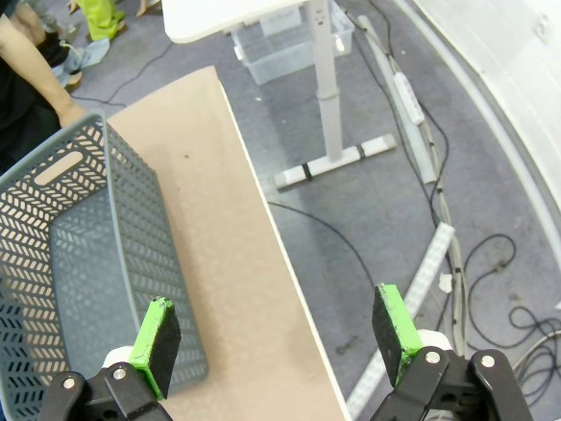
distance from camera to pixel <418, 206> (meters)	1.3
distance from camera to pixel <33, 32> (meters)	1.5
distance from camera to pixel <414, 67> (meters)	1.5
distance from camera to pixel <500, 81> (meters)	1.2
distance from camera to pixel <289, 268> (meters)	0.4
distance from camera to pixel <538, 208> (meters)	1.1
